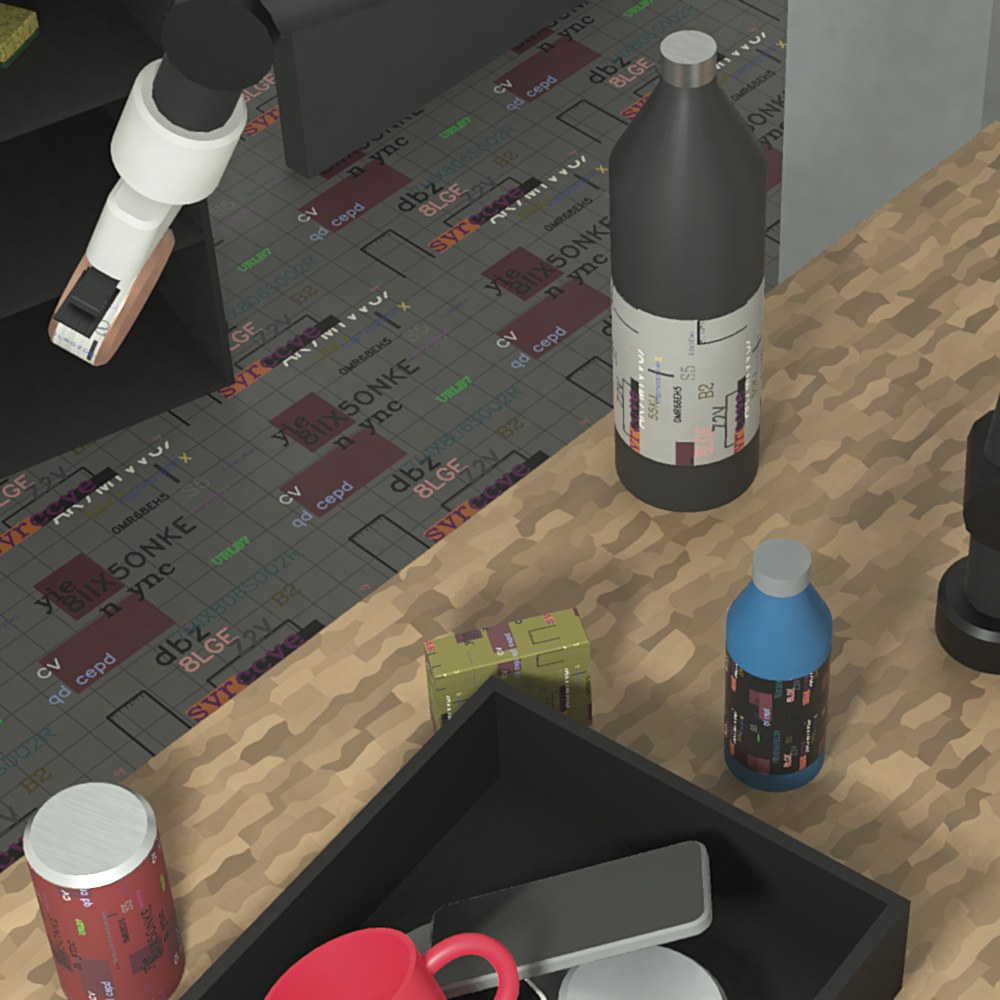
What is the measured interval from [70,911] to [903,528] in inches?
22.36

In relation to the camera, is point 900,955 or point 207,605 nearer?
point 900,955

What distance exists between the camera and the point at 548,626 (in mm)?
1520

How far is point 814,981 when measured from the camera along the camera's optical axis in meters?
1.432

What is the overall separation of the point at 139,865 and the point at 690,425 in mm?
448

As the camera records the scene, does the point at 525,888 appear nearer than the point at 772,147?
Yes

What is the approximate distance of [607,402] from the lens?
9.444 feet

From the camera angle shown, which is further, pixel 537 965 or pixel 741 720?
pixel 741 720

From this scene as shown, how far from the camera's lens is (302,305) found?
300.7 cm

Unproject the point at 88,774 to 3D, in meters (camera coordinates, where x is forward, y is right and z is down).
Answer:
(2.561, -0.379, 0.253)

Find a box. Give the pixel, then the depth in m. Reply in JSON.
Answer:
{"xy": [515, 660], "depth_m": 1.506}

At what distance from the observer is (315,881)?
140.5 cm

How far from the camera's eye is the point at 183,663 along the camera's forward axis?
2652mm

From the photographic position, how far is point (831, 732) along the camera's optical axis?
1.551m

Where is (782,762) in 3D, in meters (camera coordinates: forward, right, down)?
(1.505, 0.153, 0.142)

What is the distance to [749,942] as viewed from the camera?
1451 millimetres

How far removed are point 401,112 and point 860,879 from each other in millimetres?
1956

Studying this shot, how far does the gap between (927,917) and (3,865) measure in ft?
4.050

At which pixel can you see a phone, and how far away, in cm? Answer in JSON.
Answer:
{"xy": [580, 916], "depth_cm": 138.1}
